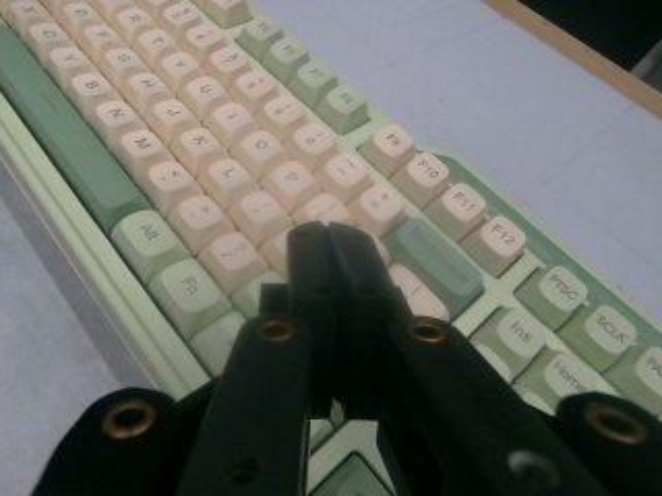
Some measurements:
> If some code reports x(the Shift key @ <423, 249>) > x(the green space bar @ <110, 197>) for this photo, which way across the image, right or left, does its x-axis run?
Right.
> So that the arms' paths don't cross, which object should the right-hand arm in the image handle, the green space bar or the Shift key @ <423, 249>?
The Shift key.
